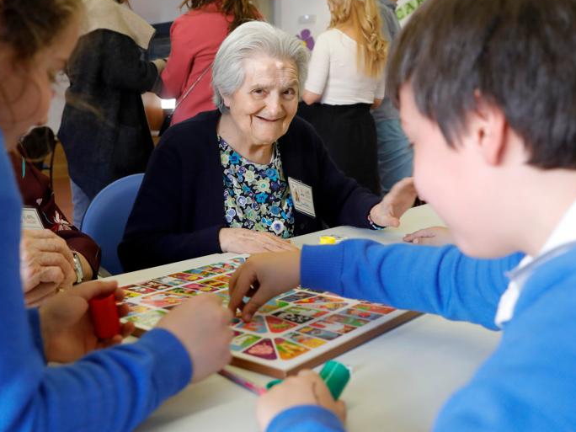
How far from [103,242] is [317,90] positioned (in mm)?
1874

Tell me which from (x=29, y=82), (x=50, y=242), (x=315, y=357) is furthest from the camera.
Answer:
(x=50, y=242)

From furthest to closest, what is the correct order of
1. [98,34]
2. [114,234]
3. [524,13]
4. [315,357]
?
1. [98,34]
2. [114,234]
3. [315,357]
4. [524,13]

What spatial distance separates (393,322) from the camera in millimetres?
1143

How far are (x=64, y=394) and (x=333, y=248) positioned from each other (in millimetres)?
673

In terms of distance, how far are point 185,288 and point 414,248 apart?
0.43m

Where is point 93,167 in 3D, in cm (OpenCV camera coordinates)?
(-81, -20, 298)

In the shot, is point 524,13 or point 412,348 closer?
point 524,13

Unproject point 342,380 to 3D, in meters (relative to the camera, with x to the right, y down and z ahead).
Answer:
(0.06, 0.19, 0.86)

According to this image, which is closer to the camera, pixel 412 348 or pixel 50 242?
pixel 412 348

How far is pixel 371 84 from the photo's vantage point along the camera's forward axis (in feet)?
12.1

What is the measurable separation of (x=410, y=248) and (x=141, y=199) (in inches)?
37.4

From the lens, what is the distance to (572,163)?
68 centimetres

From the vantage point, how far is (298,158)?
2.21 m

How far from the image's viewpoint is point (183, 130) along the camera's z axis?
6.77 feet

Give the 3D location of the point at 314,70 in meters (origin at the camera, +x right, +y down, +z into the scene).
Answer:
(0.14, -0.75, 3.66)

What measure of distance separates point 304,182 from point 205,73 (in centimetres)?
98

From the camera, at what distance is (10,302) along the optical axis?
635mm

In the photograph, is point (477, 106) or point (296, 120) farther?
point (296, 120)

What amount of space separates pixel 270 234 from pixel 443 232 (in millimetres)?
426

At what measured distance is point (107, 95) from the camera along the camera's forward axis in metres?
2.97

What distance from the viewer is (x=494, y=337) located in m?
1.09

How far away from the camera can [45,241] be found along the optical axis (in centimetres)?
125
